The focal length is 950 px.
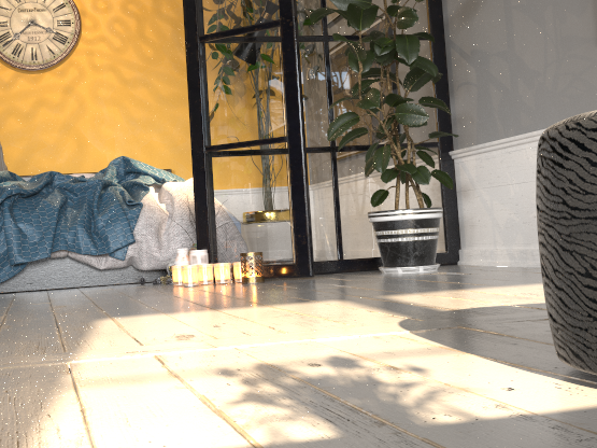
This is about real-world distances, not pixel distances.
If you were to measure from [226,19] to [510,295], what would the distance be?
2418 mm

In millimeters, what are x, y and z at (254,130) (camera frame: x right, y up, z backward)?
(-213, 448, -4551)

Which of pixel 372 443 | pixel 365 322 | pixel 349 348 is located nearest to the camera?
pixel 372 443

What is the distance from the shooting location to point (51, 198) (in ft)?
16.6

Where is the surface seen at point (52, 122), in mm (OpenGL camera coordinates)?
(-1869, 770, -7113)

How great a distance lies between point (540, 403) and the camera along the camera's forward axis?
1125 millimetres

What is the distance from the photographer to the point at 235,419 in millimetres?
1126

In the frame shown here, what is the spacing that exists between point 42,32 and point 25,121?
684mm

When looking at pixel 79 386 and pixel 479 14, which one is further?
pixel 479 14

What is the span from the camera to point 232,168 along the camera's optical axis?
4.62m

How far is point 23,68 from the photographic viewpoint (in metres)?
7.03

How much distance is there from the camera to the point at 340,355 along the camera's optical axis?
1.64m

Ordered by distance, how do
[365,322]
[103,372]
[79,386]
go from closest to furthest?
[79,386]
[103,372]
[365,322]

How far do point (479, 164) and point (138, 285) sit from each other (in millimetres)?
1830

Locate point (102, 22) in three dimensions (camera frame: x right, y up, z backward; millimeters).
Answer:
(-1517, 1561, -7235)

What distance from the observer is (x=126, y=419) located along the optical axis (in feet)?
3.82

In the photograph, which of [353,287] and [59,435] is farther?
[353,287]

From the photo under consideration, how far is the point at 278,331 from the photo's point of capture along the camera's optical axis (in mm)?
2136

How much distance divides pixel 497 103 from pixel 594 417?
3.69 metres

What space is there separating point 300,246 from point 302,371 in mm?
2946

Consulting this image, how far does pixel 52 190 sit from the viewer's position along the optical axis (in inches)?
204

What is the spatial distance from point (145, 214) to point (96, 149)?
7.67ft
